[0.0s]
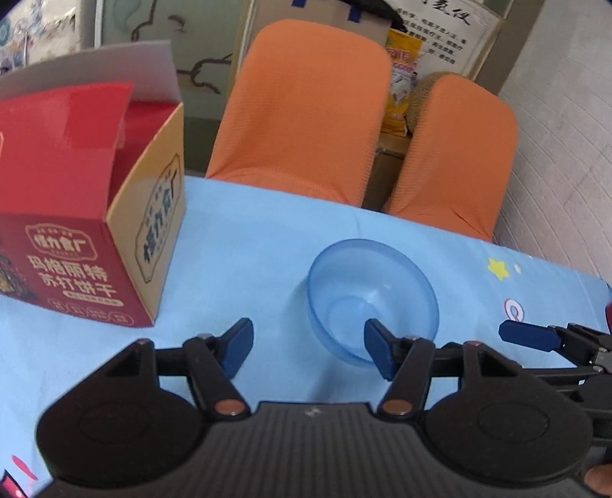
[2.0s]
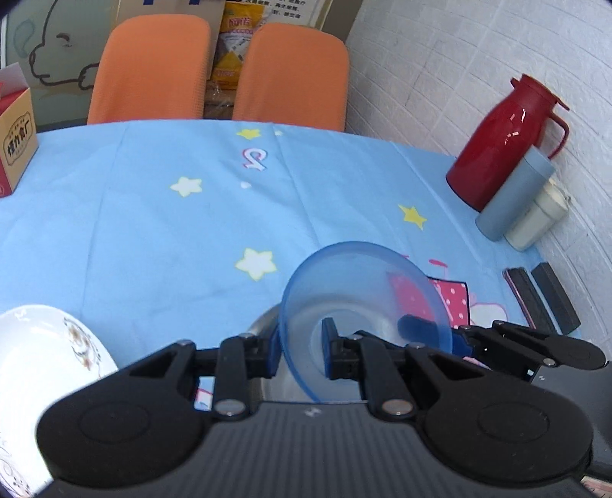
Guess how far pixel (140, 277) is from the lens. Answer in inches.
8.4in, roughly.
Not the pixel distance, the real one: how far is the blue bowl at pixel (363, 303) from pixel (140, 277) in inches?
That's roughly 7.4in.
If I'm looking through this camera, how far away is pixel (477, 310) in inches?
12.4in from the camera.
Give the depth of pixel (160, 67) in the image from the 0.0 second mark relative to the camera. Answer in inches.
Its depth is about 4.8in.
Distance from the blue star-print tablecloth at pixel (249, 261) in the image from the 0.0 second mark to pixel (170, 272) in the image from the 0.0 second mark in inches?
2.5in or so.
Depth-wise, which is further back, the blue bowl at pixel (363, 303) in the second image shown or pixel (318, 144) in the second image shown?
The farther one is pixel (318, 144) in the second image shown.
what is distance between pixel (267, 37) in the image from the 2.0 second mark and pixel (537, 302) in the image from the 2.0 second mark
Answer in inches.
About 36.4in apart.
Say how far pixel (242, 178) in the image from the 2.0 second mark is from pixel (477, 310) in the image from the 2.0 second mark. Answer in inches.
I get 13.2in.
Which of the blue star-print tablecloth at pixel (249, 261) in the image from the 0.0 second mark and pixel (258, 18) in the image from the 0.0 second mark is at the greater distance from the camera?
It's pixel (258, 18) in the image from the 0.0 second mark.
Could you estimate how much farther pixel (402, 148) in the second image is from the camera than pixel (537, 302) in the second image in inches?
Estimated 7.4in.
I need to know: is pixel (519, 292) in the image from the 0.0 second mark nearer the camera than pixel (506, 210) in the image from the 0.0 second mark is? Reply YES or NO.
YES.
